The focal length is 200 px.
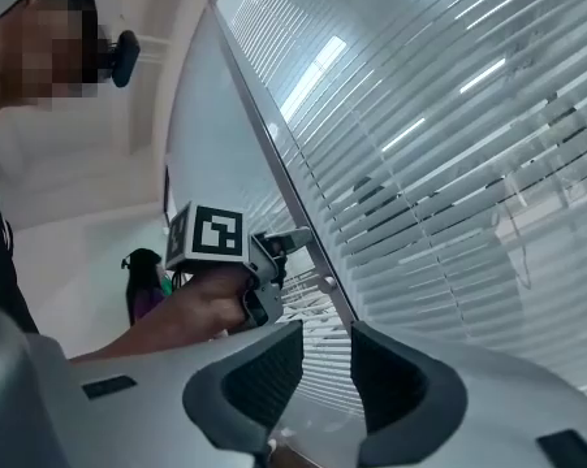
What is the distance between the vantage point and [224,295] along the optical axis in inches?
8.22

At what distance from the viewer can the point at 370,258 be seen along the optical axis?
0.262 meters

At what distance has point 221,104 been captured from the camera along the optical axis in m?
0.497

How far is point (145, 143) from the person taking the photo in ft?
6.225

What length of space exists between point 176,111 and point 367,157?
3.725ft

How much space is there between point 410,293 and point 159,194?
7.050 feet

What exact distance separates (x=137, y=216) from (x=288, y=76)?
6.816ft

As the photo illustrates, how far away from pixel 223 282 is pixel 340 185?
20.1 centimetres

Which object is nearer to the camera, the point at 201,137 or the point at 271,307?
the point at 271,307

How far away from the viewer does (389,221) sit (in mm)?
233

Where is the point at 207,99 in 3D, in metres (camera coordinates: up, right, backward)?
(0.449, -0.304, -0.568)

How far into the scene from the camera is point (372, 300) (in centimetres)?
26.8

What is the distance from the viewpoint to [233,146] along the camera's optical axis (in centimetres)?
48.7

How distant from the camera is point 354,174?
25.4 cm

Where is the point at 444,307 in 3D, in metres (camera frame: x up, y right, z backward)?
(-0.096, 0.185, -0.196)

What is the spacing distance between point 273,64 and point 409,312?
1.662ft

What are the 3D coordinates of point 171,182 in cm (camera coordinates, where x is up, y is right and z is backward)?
(32.8, -81.7, -119.7)

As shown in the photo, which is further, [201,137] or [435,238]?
[201,137]

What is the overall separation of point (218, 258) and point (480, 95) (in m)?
0.320

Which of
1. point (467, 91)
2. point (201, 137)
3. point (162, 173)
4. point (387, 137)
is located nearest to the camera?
point (467, 91)

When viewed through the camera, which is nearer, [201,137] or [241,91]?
[241,91]

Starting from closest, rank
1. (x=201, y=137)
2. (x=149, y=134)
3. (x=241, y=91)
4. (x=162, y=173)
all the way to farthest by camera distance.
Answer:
(x=241, y=91) → (x=201, y=137) → (x=162, y=173) → (x=149, y=134)

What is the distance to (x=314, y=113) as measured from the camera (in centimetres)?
28.2
